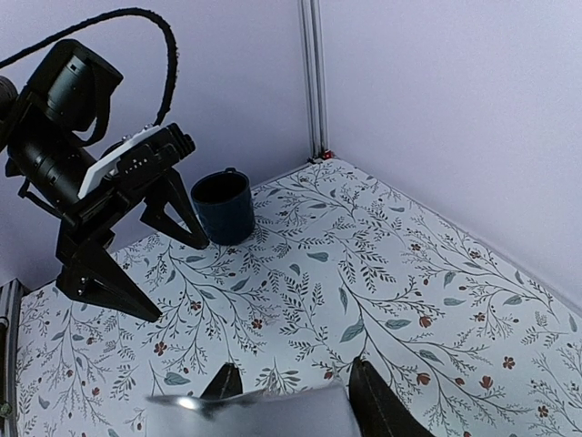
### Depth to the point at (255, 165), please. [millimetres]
about 649 millimetres

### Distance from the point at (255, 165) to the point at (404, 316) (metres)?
about 0.438 metres

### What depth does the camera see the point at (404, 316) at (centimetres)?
about 34.2 centimetres

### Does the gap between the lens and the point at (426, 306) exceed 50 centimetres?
no

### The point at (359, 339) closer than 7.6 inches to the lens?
no

